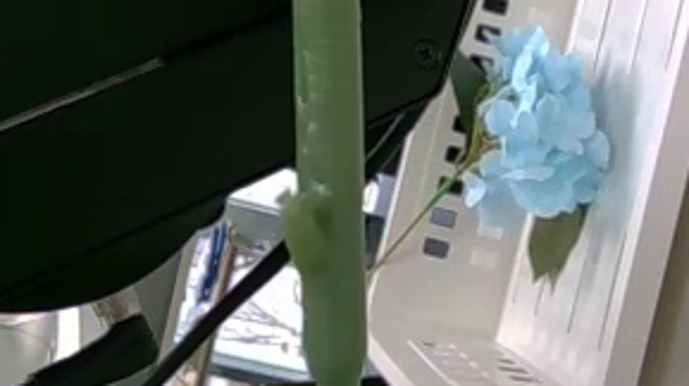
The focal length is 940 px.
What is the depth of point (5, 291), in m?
0.11
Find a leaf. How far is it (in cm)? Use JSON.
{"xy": [549, 246], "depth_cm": 66.5}
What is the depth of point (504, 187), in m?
0.61
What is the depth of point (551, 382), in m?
0.61
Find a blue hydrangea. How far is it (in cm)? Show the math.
Location: (539, 125)
Opposite edges: (480, 122), (609, 144)
Apparent size = √((609 - 480)² + (144 - 122)²) = 131 px
Real size ≈ 8.4 cm
Depth = focal length × real size / apparent size = 940 × 8.4 / 131 = 60.3 cm
